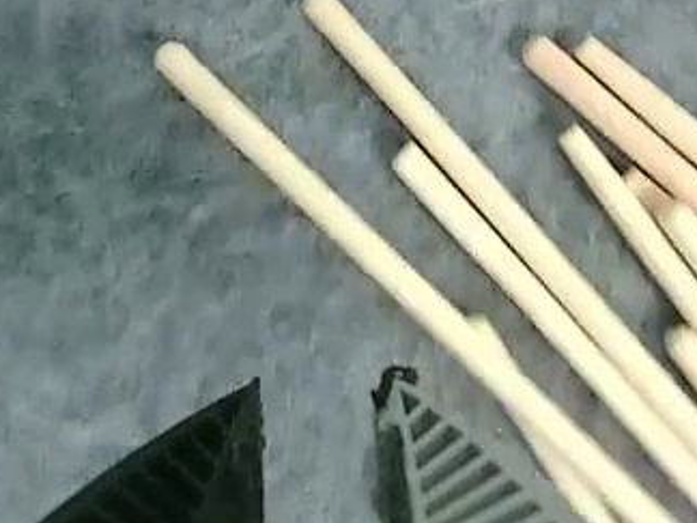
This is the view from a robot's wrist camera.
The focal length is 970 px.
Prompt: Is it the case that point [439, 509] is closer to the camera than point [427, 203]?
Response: yes

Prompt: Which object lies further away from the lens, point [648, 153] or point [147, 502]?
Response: point [648, 153]

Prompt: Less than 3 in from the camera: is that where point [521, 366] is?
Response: no

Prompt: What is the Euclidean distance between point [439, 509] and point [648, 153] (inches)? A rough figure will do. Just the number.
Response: 3

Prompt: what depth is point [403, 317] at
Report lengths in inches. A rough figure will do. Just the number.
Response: 7

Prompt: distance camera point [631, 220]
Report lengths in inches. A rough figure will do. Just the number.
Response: 7

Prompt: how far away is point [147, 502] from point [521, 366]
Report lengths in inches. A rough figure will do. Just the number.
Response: 3

